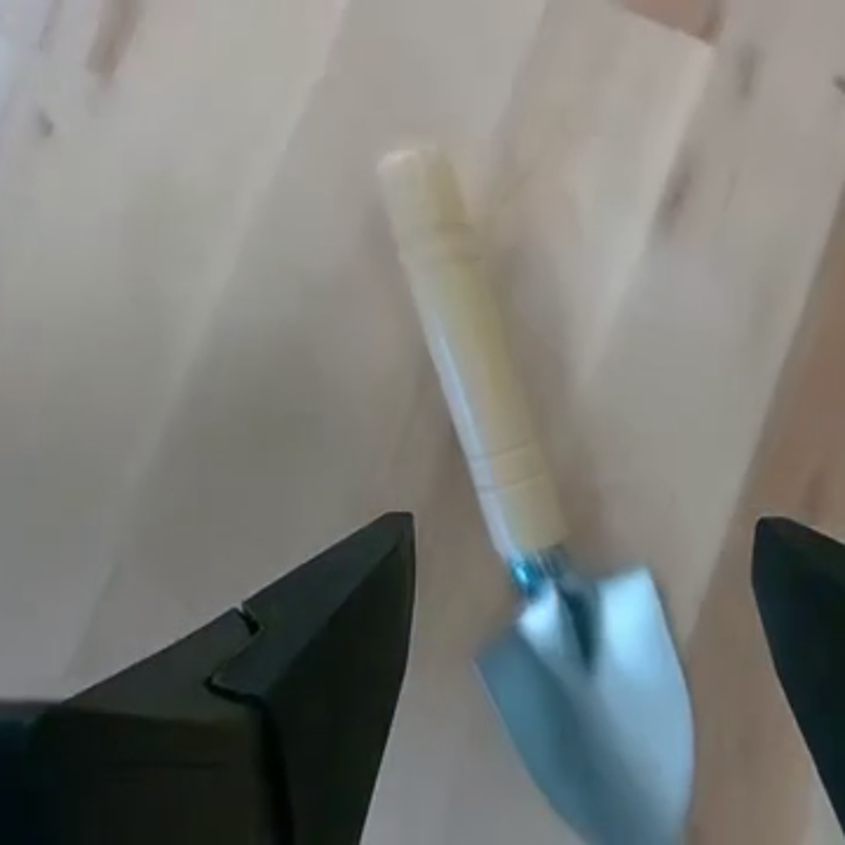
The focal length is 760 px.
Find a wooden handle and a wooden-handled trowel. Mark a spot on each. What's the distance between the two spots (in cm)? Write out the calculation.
Wooden handle: at (435, 245), depth ≈ 16.4 cm
Wooden-handled trowel: at (583, 672), depth ≈ 17.8 cm
Gap in the image plane ≈ 10.2 cm
Depth gap = 17.8 - 16.4 = 1.4 cm
Total distance = √(gap in the image plane² + depth gap²) = √(10.2² + 1.4²) = 10.3 cm
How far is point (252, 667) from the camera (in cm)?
6.4
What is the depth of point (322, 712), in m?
0.070
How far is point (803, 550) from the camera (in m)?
0.092
